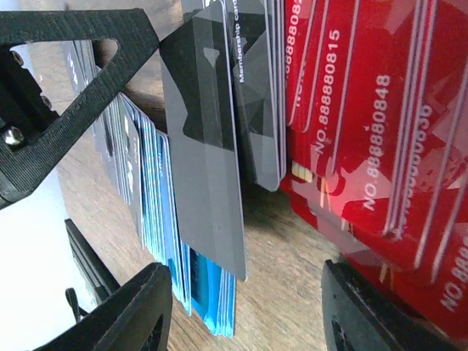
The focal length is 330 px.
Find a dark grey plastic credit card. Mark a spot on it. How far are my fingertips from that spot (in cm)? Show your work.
Where the fingertips would meet: pixel (246, 282), depth: about 9.5 cm
Dark grey plastic credit card: pixel (196, 76), depth: about 11.2 cm
Ahead = object depth - fingertip depth = 11.2 - 9.5 = 1.7 cm
Right of the fingertips: about -1.7 cm
Down from the fingertips: about -6.4 cm
Distance = sqrt(ahead^2 + right^2 + down^2) = sqrt(1.7^2 + (-1.7)^2 + (-6.4)^2) = 6.8 cm
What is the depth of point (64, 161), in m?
0.425
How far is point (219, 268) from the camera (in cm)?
14.4
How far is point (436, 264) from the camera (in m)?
0.062
